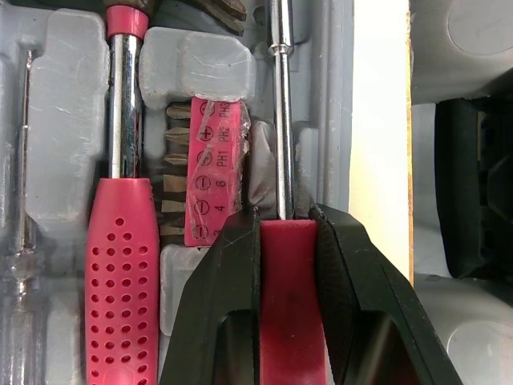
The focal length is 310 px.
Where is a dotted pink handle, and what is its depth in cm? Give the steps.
Pixel: (122, 254)
Edge pixels: (85, 281), (158, 281)
Span in pixels = 158 - 85 = 73 px
Real span ≈ 2.2 cm
Distance = focal length * real span / span in pixels = 310 * 2.2 / 73 = 9.3 cm
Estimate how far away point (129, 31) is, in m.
0.097
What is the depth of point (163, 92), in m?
0.101
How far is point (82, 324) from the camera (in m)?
0.102
